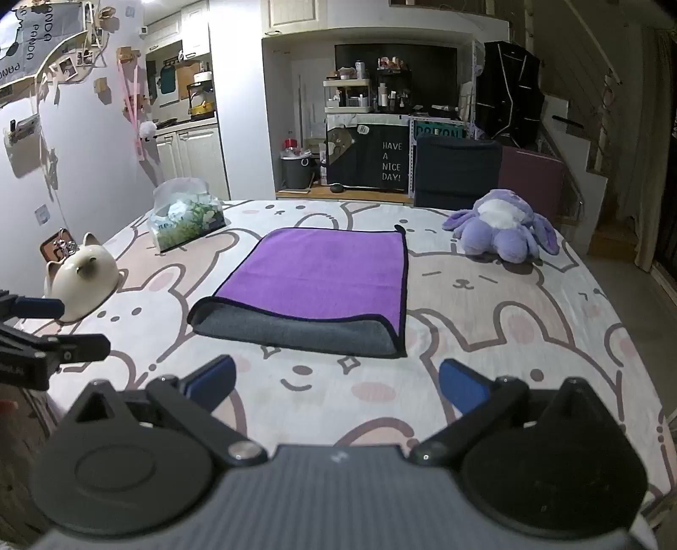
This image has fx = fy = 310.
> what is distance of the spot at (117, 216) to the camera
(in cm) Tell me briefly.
The camera is 101.1 cm from the spot at (117, 216).
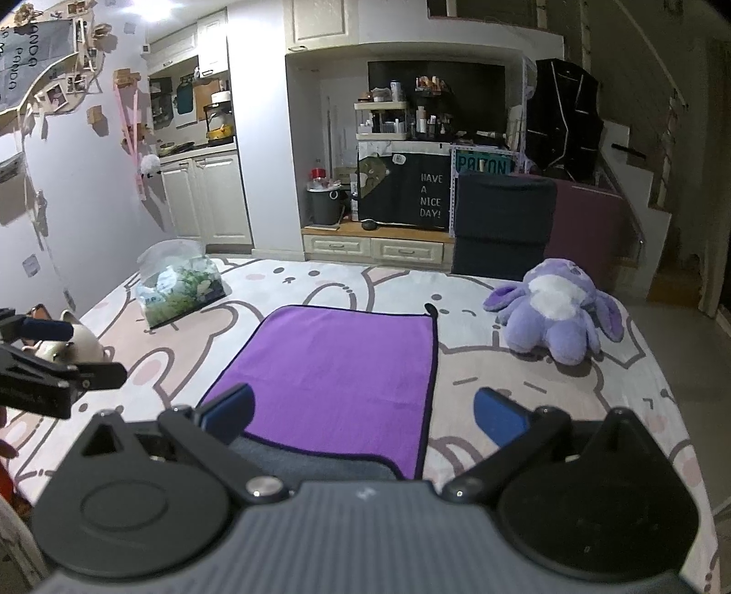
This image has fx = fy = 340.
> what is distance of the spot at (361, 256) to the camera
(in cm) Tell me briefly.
The camera is 230.4 cm from the spot at (361, 256).
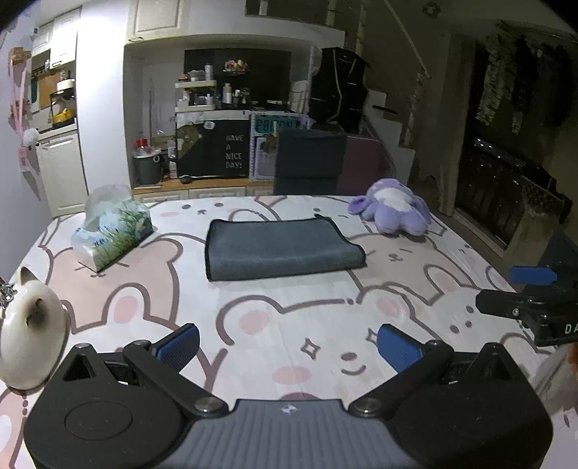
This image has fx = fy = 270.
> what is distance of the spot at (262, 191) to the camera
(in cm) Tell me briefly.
The camera is 220.5 cm from the spot at (262, 191).
